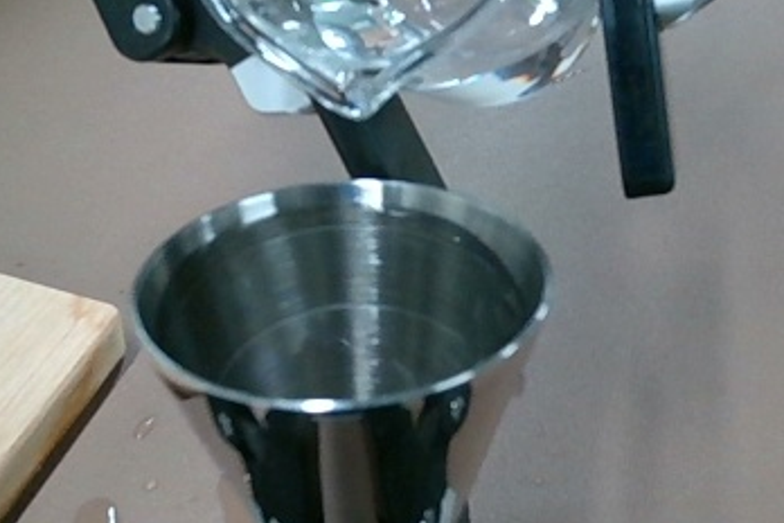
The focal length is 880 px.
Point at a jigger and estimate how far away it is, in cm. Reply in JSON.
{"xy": [345, 325], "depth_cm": 11.9}
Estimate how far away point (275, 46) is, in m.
0.14
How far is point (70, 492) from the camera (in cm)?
22.5
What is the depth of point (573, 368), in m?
0.28
